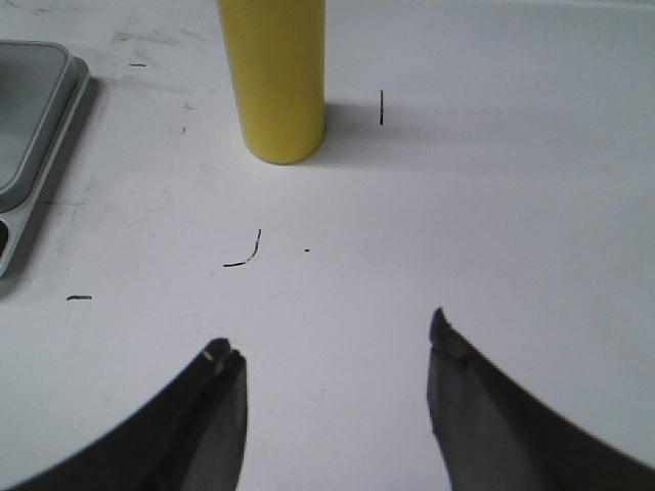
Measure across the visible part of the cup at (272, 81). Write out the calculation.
True span ≈ 5.8 cm
Edge pixels: (232, 81), (322, 81)
Apparent span = 322 − 232 = 90 px
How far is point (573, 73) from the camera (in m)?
0.431
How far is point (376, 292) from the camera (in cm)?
32.7
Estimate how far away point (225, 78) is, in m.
0.425
